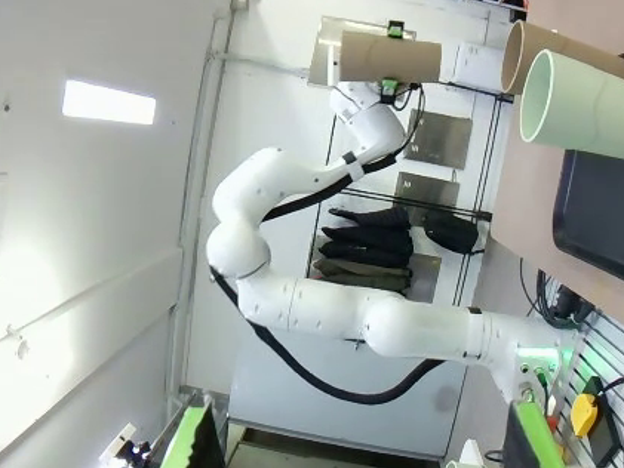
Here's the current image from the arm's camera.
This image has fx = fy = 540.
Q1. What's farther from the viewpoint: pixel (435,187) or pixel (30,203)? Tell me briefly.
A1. Pixel (435,187) is further.

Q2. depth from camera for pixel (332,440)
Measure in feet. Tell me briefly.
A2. Its depth is about 14.4 ft.

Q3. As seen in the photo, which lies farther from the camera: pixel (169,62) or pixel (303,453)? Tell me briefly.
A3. Probably pixel (303,453).

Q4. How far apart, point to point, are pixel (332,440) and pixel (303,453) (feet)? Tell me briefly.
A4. About 3.0 ft, straight-line.

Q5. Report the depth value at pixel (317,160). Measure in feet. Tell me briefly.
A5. 15.0 ft or so.

